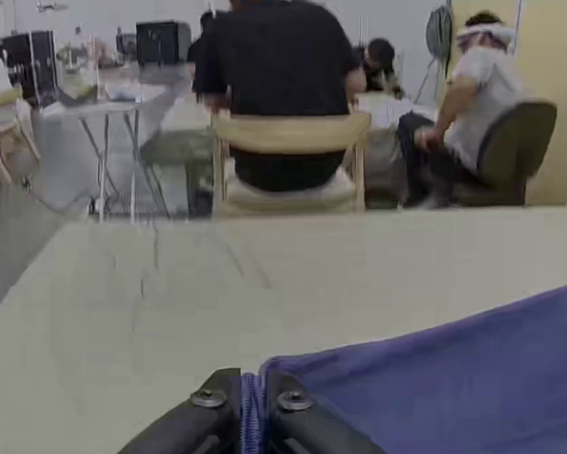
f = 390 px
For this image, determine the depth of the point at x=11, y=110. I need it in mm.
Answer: 2410
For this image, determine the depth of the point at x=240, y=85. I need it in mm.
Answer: 1121
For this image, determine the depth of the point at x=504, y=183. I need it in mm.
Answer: 1423
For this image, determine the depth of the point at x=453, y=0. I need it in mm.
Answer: 2750
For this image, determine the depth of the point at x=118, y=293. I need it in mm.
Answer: 728
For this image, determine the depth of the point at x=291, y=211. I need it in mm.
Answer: 1310
